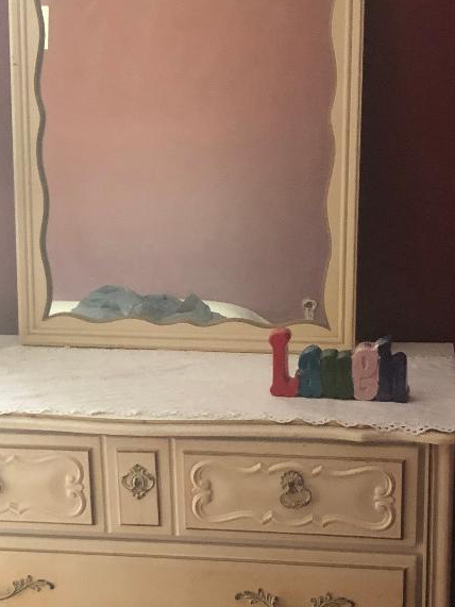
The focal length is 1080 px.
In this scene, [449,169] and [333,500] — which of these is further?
[449,169]

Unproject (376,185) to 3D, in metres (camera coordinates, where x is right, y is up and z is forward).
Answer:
(0.30, 0.24, 2.21)

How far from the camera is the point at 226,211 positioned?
7.12 feet

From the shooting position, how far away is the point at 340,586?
188 cm

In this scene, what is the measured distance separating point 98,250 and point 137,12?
0.47 meters

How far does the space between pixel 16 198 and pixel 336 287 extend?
2.23 feet

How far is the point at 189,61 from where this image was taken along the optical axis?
2.15 m

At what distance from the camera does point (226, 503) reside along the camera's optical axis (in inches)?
73.6

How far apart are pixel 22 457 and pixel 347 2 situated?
1.04 meters

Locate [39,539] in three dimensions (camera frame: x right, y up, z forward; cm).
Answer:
(-34, -43, 195)

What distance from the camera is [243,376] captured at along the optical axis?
6.65ft

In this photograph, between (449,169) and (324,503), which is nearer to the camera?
(324,503)

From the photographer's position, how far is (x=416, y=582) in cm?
186

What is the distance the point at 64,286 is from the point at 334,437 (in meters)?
0.73

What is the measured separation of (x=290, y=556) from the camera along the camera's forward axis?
1.88 m

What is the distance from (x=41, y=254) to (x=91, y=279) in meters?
0.12

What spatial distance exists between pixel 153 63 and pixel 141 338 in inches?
21.5

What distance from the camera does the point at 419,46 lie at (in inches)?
84.2

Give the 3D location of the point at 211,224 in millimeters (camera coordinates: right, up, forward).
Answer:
(-33, 157, 2180)

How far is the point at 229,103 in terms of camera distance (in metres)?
2.14
